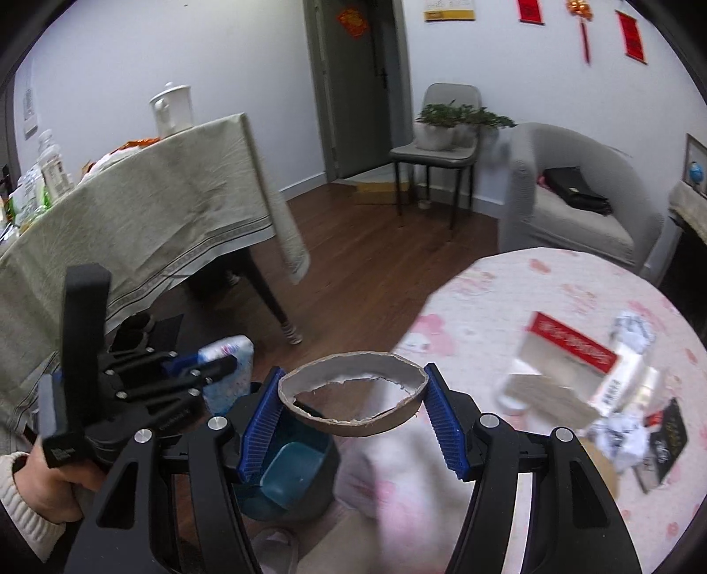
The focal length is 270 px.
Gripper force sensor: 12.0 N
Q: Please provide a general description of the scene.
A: A gripper holds a torn cardboard ring in a room with a dark wooden floor. Assorted packaging and crumpled items lie on a table with a patterned cloth, and another cloth-covered table stands to the left. Seating, potted greenery and red wall decorations are visible in the background.
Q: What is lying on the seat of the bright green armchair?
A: The armchair is grey; a black item lies on it.
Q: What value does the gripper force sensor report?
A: The gripper force sensor reports 12.0 N.
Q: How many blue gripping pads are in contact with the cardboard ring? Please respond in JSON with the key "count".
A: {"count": 2}
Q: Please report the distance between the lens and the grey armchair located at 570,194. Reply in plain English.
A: 78.6 centimetres from the camera.
